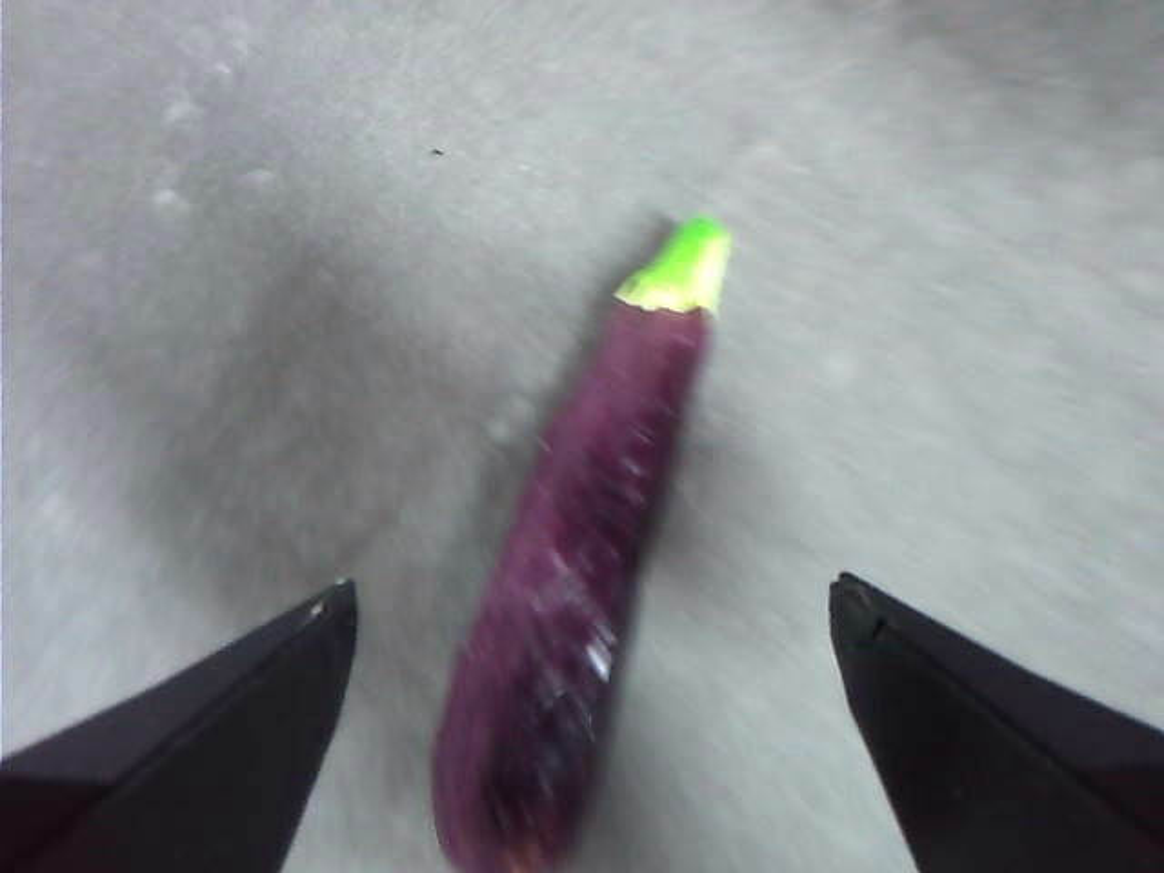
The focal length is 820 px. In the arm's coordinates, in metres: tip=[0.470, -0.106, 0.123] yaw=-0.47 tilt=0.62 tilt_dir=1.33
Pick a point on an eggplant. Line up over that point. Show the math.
Eggplant: at (582, 566)
Where the gripper would land: (657, 620)
Offset right in the image ≈ -0.015 m
Offset up in the image ≈ 0.012 m
Image right, in the arm's axes = (cos(yaw), sin(yaw)) = (cos(-0.47), sin(-0.47)) = (0.892, -0.453)
Image up, in the arm's axes = (-sin(yaw), cos(yaw)) = (0.453, 0.892)
Move = offset right * image right + offset up * image up = -0.015 * (0.892, -0.453) + 0.012 * (0.453, 0.892) = (-0.008, 0.017) m
Target = tip + move = (0.470, -0.106) + (-0.008, 0.017) = (0.462, -0.089) m
Length of the move = sqrt((-0.008)^2 + 0.017^2) = 0.019 m
Lined up already (within 0.02 m)? 0.019 < 0.02, so yes
